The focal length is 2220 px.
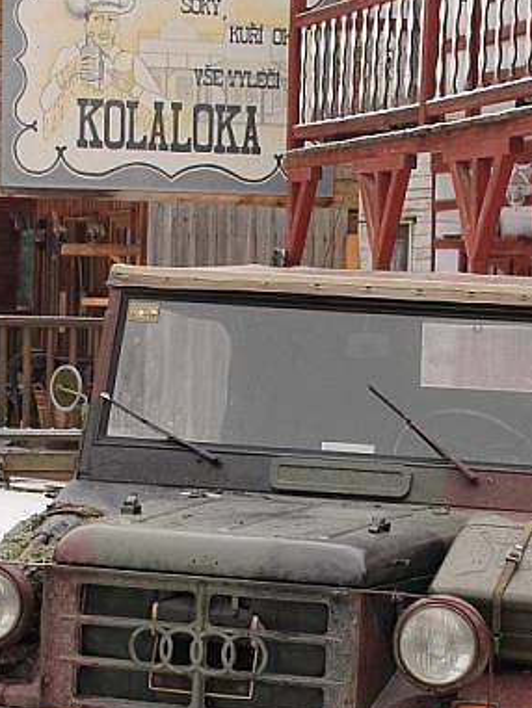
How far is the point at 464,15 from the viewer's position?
612 inches

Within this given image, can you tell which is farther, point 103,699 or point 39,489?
point 39,489

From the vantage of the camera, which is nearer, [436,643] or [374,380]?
[436,643]

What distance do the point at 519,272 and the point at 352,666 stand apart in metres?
12.9

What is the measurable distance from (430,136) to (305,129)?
2.63 m

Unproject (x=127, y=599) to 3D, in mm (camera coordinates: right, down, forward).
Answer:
(-370, 655, 5906)

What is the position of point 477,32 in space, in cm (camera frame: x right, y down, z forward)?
(146, -223, 1552)

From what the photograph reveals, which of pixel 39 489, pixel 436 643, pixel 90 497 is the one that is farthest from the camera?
pixel 39 489

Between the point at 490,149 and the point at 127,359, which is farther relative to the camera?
the point at 490,149

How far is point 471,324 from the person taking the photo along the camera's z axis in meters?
6.84

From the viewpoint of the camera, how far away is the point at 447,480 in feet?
21.7

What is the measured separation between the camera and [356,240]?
22063mm

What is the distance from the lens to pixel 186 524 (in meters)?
6.10

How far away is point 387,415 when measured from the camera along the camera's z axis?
6.78m

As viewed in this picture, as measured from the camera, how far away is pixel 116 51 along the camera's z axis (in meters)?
21.2

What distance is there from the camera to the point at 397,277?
7058mm

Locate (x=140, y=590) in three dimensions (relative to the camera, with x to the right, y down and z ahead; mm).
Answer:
(-334, 628, 5884)

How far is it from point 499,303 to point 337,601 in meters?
1.46

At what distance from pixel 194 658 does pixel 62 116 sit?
51.4 ft

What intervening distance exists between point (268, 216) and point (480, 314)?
51.7ft

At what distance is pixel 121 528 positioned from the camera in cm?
595

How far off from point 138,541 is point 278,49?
52.6 feet

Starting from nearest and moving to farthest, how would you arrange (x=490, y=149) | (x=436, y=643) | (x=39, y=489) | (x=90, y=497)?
(x=436, y=643)
(x=90, y=497)
(x=490, y=149)
(x=39, y=489)
